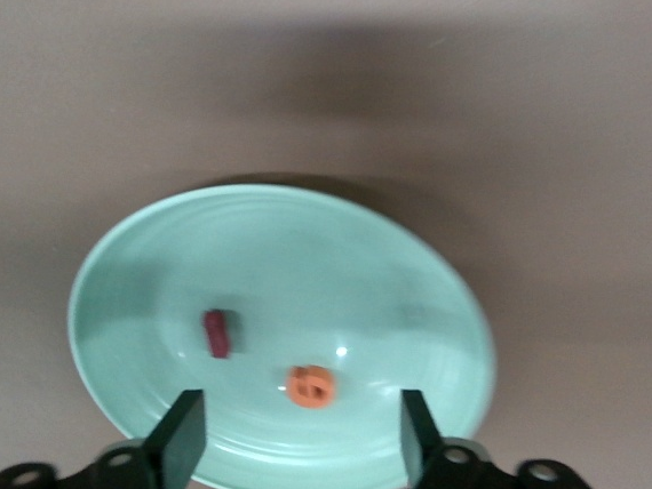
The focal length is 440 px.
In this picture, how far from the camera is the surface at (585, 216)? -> about 0.183 m
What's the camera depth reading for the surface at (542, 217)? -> about 0.185 m
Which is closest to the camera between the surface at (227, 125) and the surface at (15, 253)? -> the surface at (227, 125)
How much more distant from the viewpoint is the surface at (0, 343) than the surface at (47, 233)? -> about 0.039 m
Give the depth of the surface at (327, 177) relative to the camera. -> about 0.185 m
